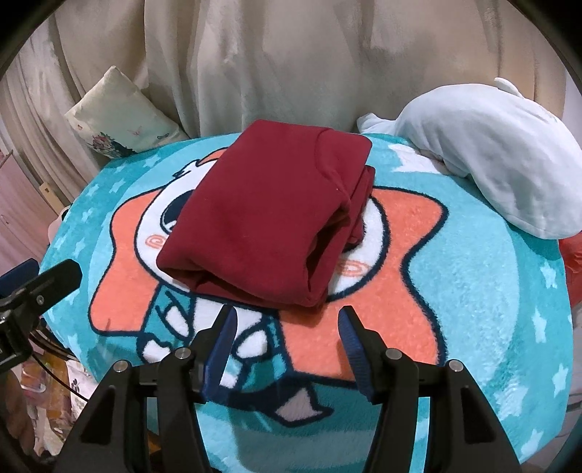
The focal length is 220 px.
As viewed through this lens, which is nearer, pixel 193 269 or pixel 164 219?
pixel 193 269

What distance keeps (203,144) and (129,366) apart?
0.46 meters

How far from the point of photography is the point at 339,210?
6.86 inches

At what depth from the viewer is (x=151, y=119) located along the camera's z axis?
38.4 centimetres

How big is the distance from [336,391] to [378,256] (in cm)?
13.7

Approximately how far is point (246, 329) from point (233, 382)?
53 millimetres

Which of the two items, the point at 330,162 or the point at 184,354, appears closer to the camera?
the point at 184,354

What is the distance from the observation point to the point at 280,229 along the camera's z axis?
0.16m

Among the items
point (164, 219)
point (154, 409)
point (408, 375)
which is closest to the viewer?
point (408, 375)

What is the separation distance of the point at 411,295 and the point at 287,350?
12.6 cm

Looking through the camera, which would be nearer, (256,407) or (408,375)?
(408,375)

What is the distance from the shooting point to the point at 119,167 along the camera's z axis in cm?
46.6

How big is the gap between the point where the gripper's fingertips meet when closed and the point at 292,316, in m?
0.07

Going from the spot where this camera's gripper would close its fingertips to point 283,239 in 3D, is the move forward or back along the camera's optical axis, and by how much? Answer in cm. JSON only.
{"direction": "forward", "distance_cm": 2.9}

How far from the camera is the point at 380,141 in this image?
0.33 metres

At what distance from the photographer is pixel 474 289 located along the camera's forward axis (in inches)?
6.73

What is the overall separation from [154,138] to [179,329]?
0.49 metres

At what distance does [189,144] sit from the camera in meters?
0.43

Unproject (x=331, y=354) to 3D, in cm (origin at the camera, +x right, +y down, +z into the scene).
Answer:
(3.7, 8.9, 17.4)

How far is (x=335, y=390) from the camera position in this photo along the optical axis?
15.5cm

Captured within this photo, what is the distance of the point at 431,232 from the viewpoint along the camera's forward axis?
218mm

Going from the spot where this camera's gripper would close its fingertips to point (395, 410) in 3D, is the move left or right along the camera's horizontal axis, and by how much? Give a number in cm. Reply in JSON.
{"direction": "right", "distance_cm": 3.0}

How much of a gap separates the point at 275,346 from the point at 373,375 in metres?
0.13

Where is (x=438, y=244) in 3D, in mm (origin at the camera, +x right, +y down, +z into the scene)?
(166, -6, 209)

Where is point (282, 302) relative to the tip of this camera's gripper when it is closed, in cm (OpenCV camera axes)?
(-0.5, 0.0, 2.5)

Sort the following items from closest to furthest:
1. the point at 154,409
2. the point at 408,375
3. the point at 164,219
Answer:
the point at 408,375 → the point at 154,409 → the point at 164,219

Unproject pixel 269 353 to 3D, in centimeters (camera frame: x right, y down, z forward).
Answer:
(-1.6, 9.0, 18.1)
